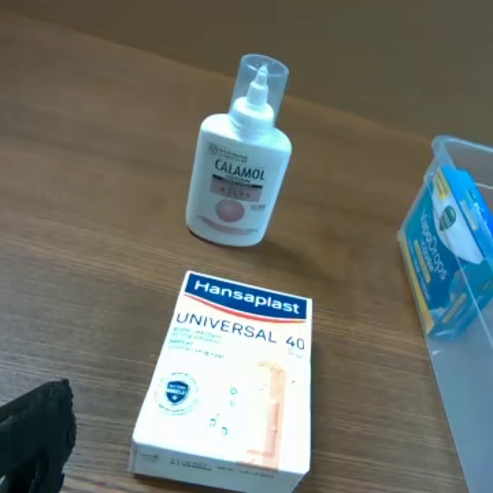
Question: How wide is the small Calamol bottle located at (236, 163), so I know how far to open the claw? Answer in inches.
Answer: Maybe 2.4 inches.

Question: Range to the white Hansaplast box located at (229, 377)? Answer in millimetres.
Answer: I'd say 224 millimetres.

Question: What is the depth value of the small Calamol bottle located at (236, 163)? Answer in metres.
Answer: 0.295 metres or so.

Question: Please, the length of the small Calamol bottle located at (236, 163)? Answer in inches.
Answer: 5.5 inches or so.

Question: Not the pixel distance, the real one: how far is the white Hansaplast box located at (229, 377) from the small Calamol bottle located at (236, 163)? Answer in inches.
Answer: Just about 5.5 inches.

